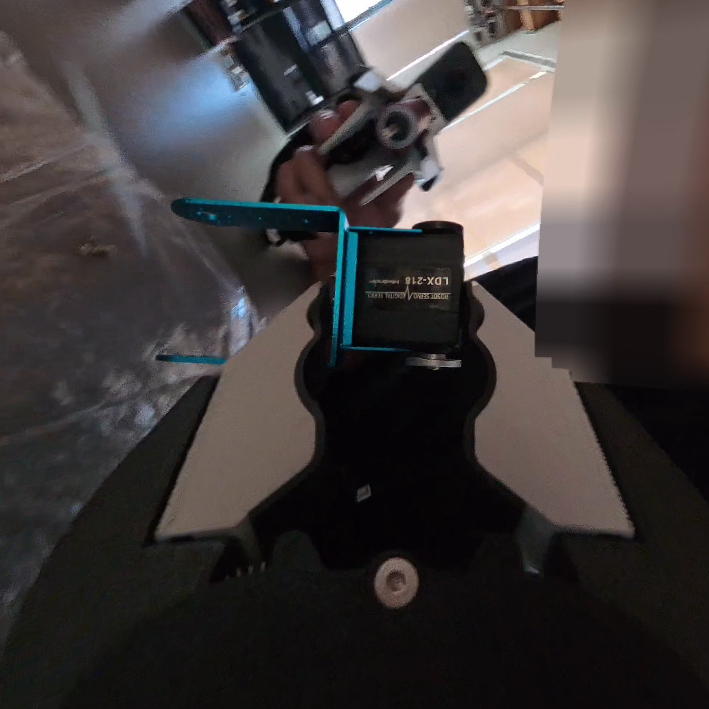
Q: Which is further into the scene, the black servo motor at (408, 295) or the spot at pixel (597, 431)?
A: The black servo motor at (408, 295)
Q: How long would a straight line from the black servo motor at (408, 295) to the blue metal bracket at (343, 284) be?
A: Approx. 0.9 in
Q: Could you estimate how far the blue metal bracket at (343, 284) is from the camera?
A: Approx. 5.3 in
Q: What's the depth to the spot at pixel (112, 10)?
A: Approx. 11.3 in
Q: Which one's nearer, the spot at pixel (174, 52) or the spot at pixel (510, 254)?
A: The spot at pixel (174, 52)
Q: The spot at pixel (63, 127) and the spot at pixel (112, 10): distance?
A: Approx. 6.8 in
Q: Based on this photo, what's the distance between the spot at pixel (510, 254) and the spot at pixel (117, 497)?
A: Approx. 114.2 in
